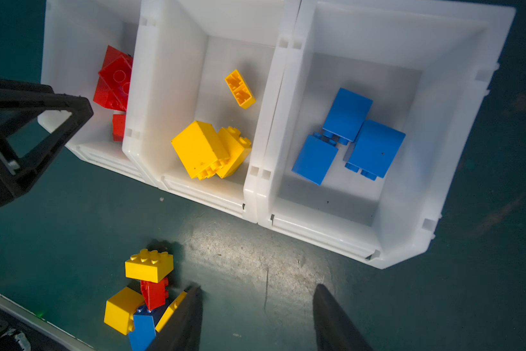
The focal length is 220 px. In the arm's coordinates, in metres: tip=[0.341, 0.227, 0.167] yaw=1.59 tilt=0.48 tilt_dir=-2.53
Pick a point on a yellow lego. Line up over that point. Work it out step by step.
Yellow lego: pixel (237, 84)
Where the gripper would land: (282, 225)
Error right in the image ≈ -0.053 m
Error up in the image ≈ 0.132 m
Image right, in the arm's axes = (cos(yaw), sin(yaw)) = (cos(1.59), sin(1.59)) = (-0.019, 1.000)
Image up, in the arm's axes = (-sin(yaw), cos(yaw)) = (-1.000, -0.019)
Move = error right * image right + error up * image up = -0.053 * (-0.019, 1.000) + 0.132 * (-1.000, -0.019) = (-0.131, -0.056) m
New position = tip + move = (0.341, 0.227) + (-0.131, -0.056) = (0.210, 0.171) m
Distance to move = sqrt((-0.131)^2 + (-0.056)^2) = 0.142 m
Lined up to begin with (within 0.02 m)? 0.142 >= 0.02, so no
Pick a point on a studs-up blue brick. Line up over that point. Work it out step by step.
Studs-up blue brick: pixel (372, 151)
Where the gripper would land: (282, 225)
Error right in the image ≈ 0.075 m
Error up in the image ≈ 0.063 m
Image right, in the arm's axes = (cos(yaw), sin(yaw)) = (cos(1.59), sin(1.59)) = (-0.019, 1.000)
Image up, in the arm's axes = (-sin(yaw), cos(yaw)) = (-1.000, -0.019)
Move = error right * image right + error up * image up = 0.075 * (-0.019, 1.000) + 0.063 * (-1.000, -0.019) = (-0.064, 0.074) m
New position = tip + move = (0.341, 0.227) + (-0.064, 0.074) = (0.277, 0.301) m
Distance to move = sqrt((-0.064)^2 + 0.074^2) = 0.098 m
Lined up to begin with (within 0.02 m)? 0.098 >= 0.02, so no
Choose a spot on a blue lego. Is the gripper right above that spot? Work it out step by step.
Blue lego: pixel (351, 106)
Where the gripper would land: (282, 225)
Error right in the image ≈ 0.060 m
Error up in the image ≈ 0.103 m
Image right, in the arm's axes = (cos(yaw), sin(yaw)) = (cos(1.59), sin(1.59)) = (-0.019, 1.000)
Image up, in the arm's axes = (-sin(yaw), cos(yaw)) = (-1.000, -0.019)
Move = error right * image right + error up * image up = 0.060 * (-0.019, 1.000) + 0.103 * (-1.000, -0.019) = (-0.104, 0.058) m
New position = tip + move = (0.341, 0.227) + (-0.104, 0.058) = (0.237, 0.285) m
Distance to move = sqrt((-0.104)^2 + 0.058^2) = 0.119 m
Lined up (within 0.02 m)? 0.119 >= 0.02, so no
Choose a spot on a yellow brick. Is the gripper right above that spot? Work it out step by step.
Yellow brick: pixel (147, 265)
Where the gripper would land: (282, 225)
Error right in the image ≈ -0.166 m
Error up in the image ≈ -0.064 m
Image right, in the arm's axes = (cos(yaw), sin(yaw)) = (cos(1.59), sin(1.59)) = (-0.019, 1.000)
Image up, in the arm's axes = (-sin(yaw), cos(yaw)) = (-1.000, -0.019)
Move = error right * image right + error up * image up = -0.166 * (-0.019, 1.000) + (-0.064) * (-1.000, -0.019) = (0.067, -0.165) m
New position = tip + move = (0.341, 0.227) + (0.067, -0.165) = (0.408, 0.062) m
Distance to move = sqrt(0.067^2 + (-0.165)^2) = 0.178 m
Lined up (within 0.02 m)? 0.178 >= 0.02, so no
